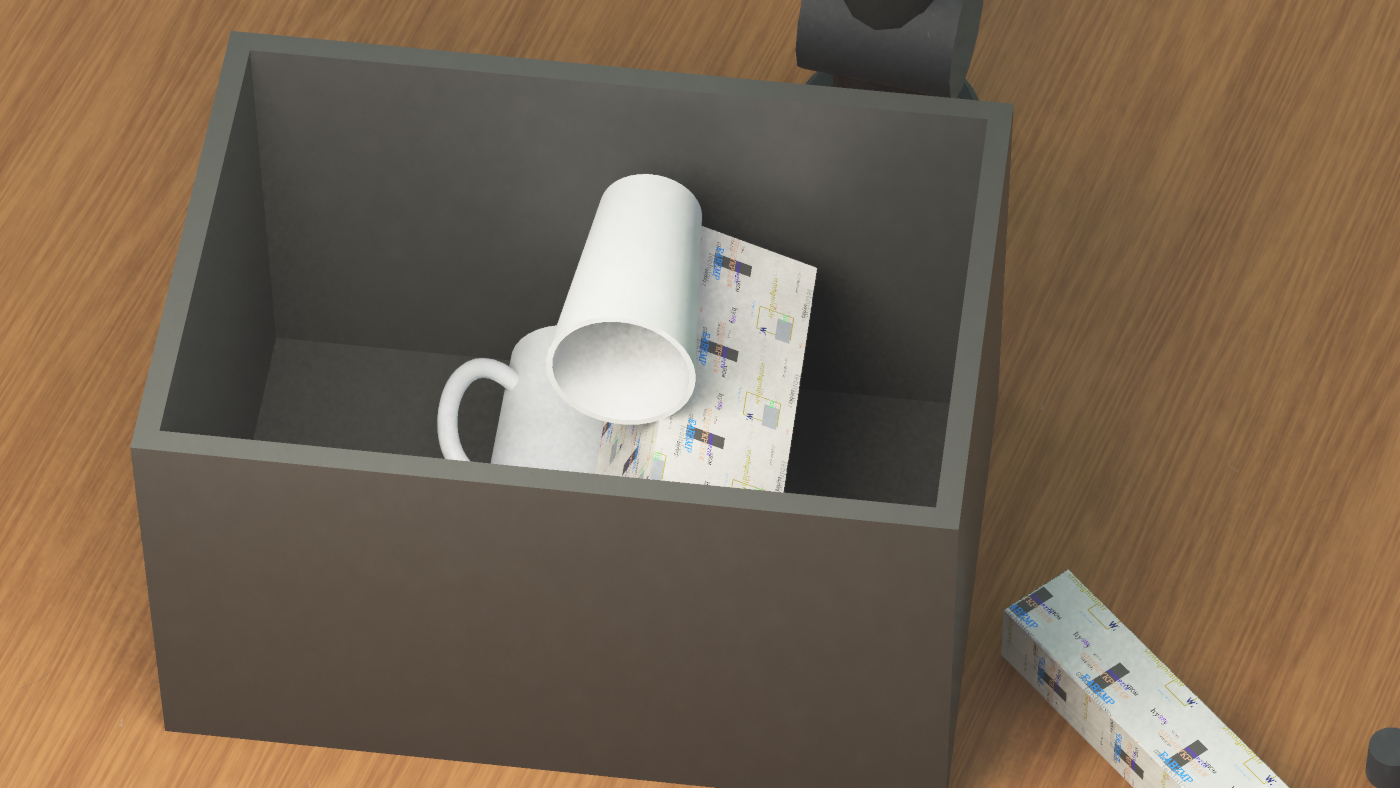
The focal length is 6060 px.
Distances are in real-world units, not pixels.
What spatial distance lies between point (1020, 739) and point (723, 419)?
0.711 ft

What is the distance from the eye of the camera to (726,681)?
2848 millimetres

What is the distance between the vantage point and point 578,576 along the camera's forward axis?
280.0 cm

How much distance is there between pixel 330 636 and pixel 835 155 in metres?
0.338

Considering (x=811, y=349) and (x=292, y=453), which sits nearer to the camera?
(x=292, y=453)

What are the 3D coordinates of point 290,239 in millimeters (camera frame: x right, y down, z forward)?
(-205, -77, 3029)

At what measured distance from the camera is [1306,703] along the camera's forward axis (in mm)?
2946

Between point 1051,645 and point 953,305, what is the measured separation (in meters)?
0.189

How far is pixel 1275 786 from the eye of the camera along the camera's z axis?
2.868m

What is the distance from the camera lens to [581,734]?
289.6cm

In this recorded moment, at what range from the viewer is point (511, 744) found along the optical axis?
9.547 ft

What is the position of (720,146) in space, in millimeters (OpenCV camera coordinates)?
(10, -120, 2932)

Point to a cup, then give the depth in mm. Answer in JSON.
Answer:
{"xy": [632, 306], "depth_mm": 2833}

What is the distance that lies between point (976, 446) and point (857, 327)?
19.0 centimetres

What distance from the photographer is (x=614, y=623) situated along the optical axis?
2.824 m

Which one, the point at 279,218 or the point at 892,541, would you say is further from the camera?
the point at 279,218

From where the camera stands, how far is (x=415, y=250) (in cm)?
302.3
